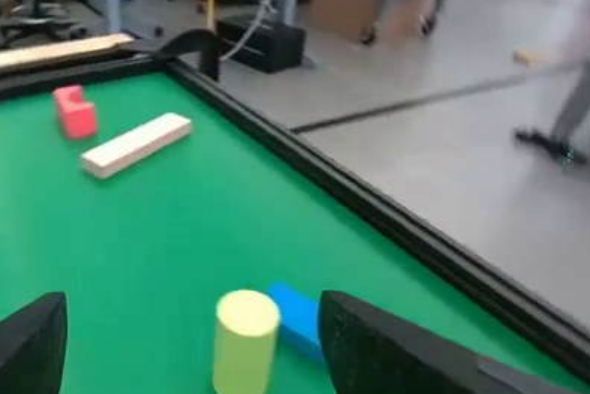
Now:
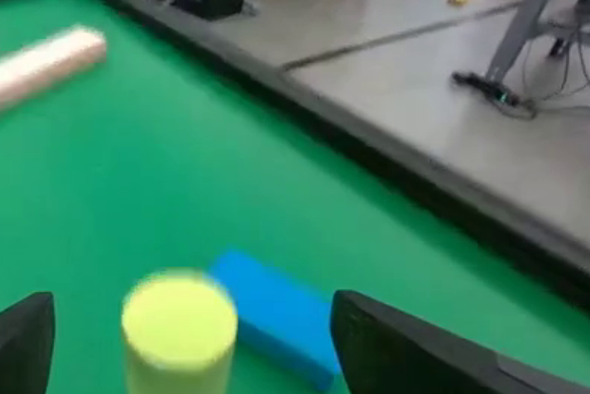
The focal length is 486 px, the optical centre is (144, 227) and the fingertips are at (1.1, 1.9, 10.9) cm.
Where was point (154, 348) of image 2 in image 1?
[232, 326]
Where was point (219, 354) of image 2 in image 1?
[269, 330]
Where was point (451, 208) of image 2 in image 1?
[458, 277]
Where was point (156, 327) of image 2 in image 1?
[234, 315]
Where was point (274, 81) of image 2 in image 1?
[320, 160]
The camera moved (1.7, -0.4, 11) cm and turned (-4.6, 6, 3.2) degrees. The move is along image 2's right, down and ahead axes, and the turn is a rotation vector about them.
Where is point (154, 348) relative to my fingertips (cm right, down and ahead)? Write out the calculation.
Same point in image 1: (232, 326)
Lens distortion: small
With the camera's turn undone = (232, 326) rotated by (4.6, -6, -3.2) degrees = (184, 281)
Disparity in y = 281 - 348 = -67 px
Pixels from centre = 281 - 227 = 54 px
Depth = (focal length · move down - pixels from centre · move ahead) / disparity = (486 · (-0.4) - 54 · 11) / (-67) = (-194.4 - 594) / (-67) = -788.4 / (-67) = 11.8 cm
Right of the camera = (x - centre x) · depth / focal length = (154 - 144) · 11.8 / 486 = 0.2 cm
Down from the camera = (y - centre y) · depth / focal length = (348 - 227) · 11.8 / 486 = 2.9 cm
From the fingertips = (right, down, depth) - fingertips = (0.2, 2.9, 11.8) - (1.1, 1.9, 10.9) = (-0.9, 1.0, 0.9) cm
If I closed now, would that point be between the fingertips? maybe
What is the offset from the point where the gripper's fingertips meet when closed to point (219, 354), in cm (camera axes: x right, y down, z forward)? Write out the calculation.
Same point in image 1: (269, 330)
Lens distortion: small
With the camera's turn undone = (269, 330) rotated by (4.6, -6, -3.2) degrees = (219, 283)
Disparity in y = 283 - 354 = -71 px
Pixels from centre = 283 - 227 = 56 px
Depth = (focal length · move down - pixels from centre · move ahead) / disparity = (486 · (-0.4) - 56 · 11) / (-71) = (-194.4 - 616) / (-71) = -810.4 / (-71) = 11.4 cm
Right of the camera = (x - centre x) · depth / focal length = (219 - 144) · 11.4 / 486 = 1.8 cm
Down from the camera = (y - centre y) · depth / focal length = (354 - 227) · 11.4 / 486 = 3.0 cm
From the fingertips = (right, down, depth) - fingertips = (1.8, 3.0, 11.4) - (1.1, 1.9, 10.9) = (0.7, 1.1, 0.5) cm
If I closed now, would that point be between the fingertips? maybe
